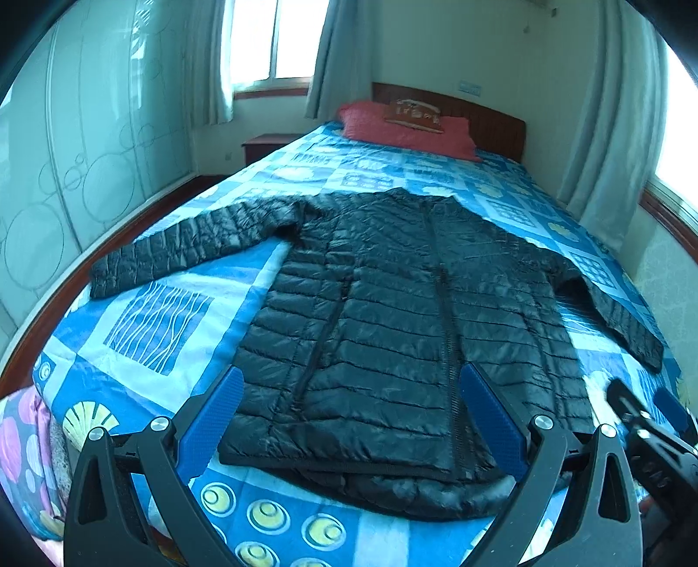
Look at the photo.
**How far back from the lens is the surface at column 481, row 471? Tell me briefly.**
The range from the camera to the surface at column 481, row 471 is 178 mm.

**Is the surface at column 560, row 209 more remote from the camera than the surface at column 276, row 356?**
yes

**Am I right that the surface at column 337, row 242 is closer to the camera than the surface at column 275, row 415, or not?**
no

